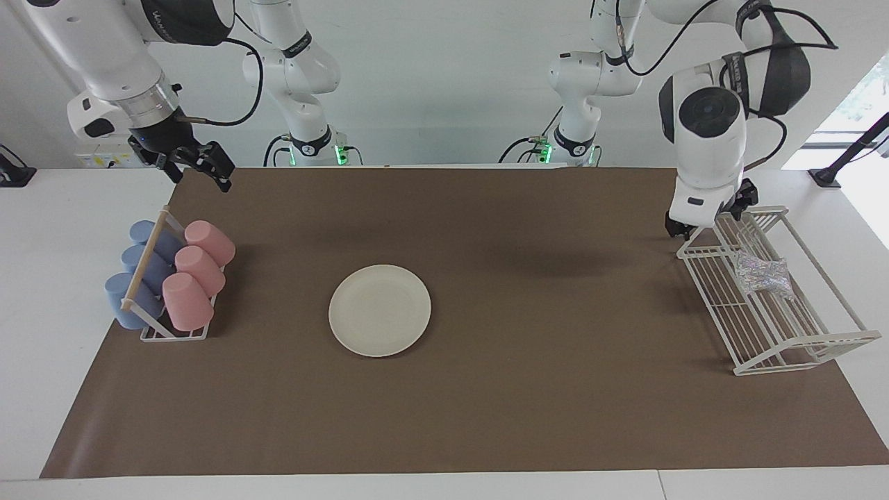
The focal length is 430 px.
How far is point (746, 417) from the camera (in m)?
0.854
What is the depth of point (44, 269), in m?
1.020
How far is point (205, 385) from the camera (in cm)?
86.8
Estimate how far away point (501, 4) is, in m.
1.485
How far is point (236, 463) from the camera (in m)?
0.788
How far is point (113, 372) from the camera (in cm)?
87.8
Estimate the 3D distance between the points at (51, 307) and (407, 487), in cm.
89.8
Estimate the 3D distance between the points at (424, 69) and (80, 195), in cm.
118.2
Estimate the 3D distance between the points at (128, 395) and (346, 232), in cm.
56.4
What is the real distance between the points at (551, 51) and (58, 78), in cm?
186.9
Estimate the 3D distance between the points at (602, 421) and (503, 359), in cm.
22.4
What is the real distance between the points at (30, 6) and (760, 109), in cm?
88.2
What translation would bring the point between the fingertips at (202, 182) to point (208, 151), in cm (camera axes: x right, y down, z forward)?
6.3, -3.2, -9.7
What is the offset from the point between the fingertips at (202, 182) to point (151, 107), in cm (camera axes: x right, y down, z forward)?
3.5, -7.0, -18.0
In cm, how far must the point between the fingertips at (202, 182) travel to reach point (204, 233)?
20.0
